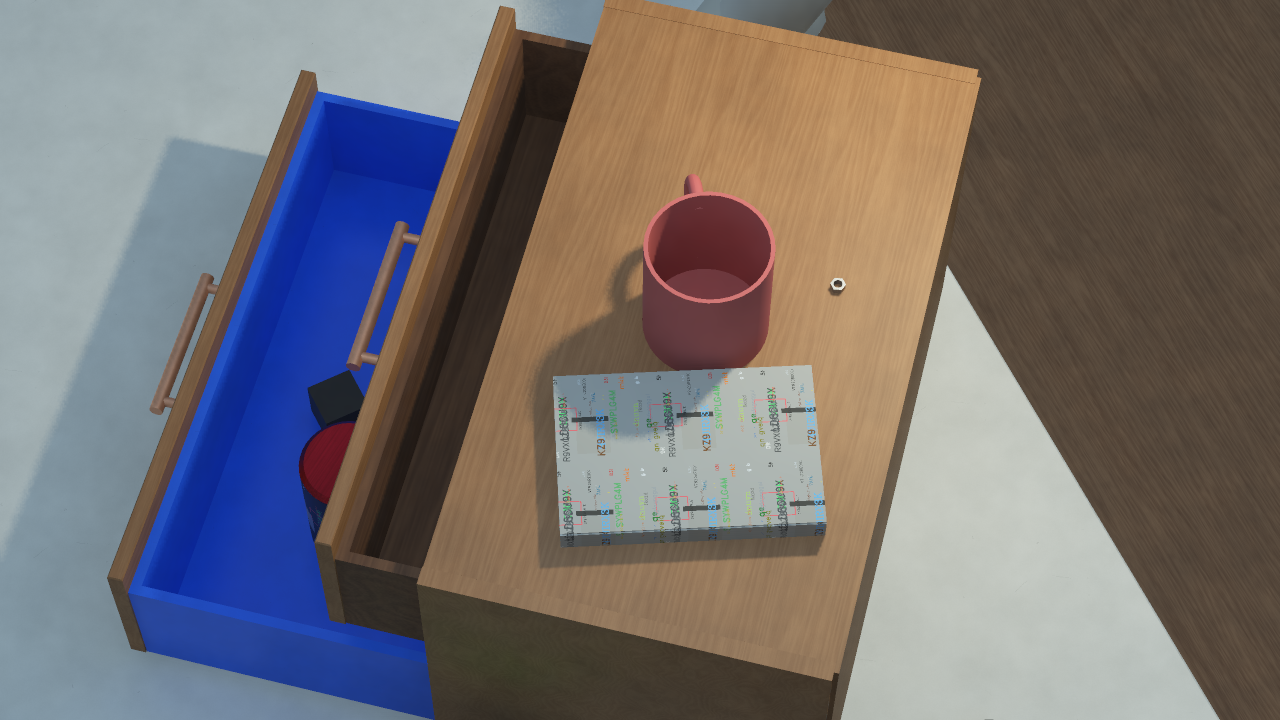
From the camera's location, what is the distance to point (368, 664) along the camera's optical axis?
7.102 ft

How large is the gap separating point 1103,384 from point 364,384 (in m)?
1.148

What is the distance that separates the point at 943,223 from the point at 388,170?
54.9 cm

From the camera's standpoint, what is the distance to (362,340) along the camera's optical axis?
214.6cm

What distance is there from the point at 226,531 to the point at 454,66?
0.488m

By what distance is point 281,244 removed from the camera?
235.3cm

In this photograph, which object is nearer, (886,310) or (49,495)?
(886,310)

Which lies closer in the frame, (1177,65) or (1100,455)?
(1100,455)

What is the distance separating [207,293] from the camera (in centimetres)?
233.7

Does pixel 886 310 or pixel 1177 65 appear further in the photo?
pixel 1177 65

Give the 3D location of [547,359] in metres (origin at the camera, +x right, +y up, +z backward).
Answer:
(-0.065, 0.000, -2.055)

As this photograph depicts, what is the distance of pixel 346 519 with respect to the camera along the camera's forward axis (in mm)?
2029

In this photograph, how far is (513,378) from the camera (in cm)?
204.7

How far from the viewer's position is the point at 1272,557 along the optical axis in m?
3.145

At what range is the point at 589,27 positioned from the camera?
2.569 meters

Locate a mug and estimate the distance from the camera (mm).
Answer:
(707, 266), 2086 mm

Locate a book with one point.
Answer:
[688, 456]

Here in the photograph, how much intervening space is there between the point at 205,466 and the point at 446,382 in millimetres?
212

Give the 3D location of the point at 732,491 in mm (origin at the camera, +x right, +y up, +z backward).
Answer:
(62, -89, -1983)
